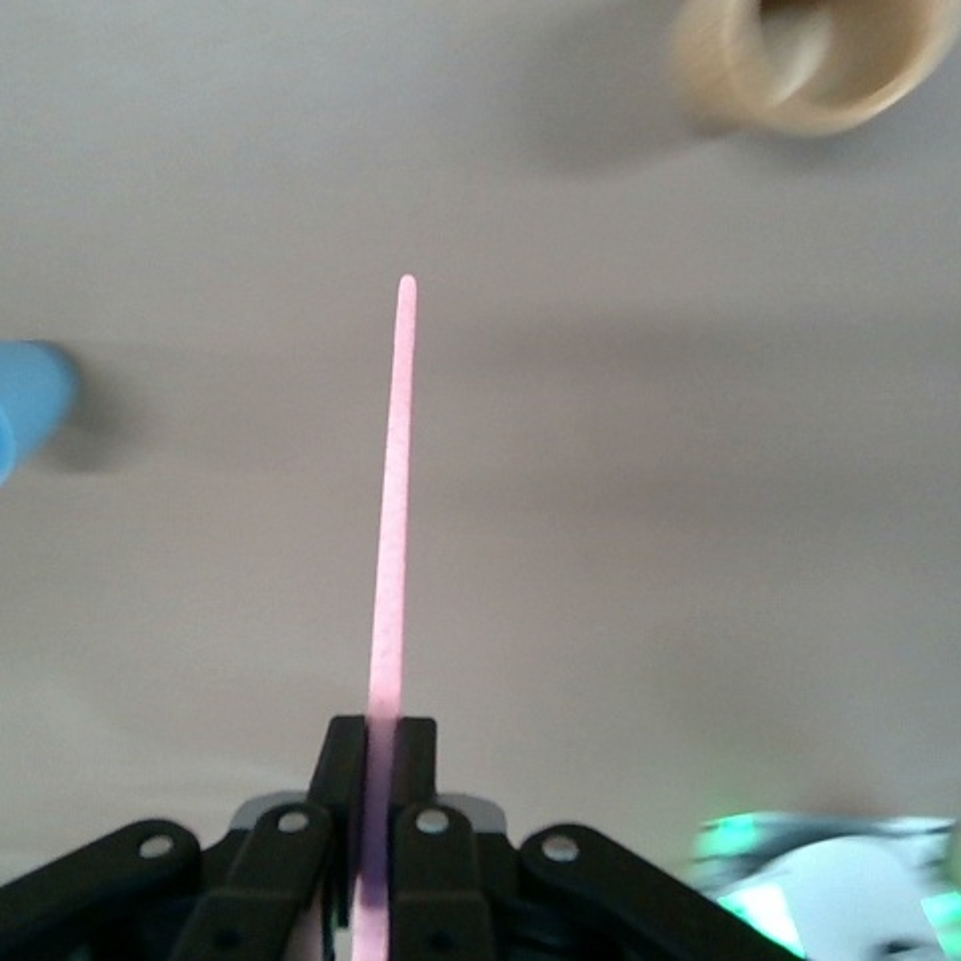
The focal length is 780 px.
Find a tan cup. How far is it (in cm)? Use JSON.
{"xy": [803, 69], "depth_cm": 41.0}
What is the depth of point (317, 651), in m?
0.60
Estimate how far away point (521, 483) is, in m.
0.53
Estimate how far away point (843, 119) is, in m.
0.34
